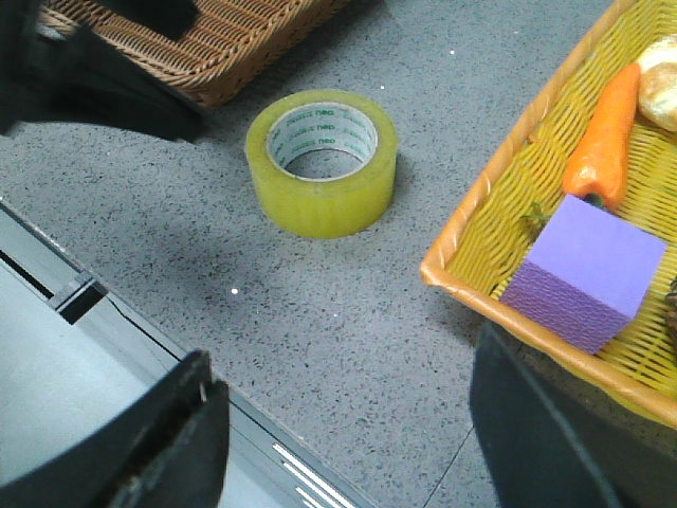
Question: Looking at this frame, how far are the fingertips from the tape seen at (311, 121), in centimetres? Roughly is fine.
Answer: 32

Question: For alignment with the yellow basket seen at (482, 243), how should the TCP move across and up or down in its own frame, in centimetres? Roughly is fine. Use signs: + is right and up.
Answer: +9, -4

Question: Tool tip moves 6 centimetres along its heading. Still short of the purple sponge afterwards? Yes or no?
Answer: yes

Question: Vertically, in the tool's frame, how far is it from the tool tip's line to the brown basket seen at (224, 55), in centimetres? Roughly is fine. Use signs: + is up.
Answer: +6

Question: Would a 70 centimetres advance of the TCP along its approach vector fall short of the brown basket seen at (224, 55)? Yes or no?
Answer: no

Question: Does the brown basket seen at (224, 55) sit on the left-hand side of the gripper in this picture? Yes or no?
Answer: yes

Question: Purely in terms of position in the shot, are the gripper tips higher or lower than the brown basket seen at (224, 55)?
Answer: lower

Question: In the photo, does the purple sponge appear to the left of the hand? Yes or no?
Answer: no

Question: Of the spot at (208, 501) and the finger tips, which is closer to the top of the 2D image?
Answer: the finger tips

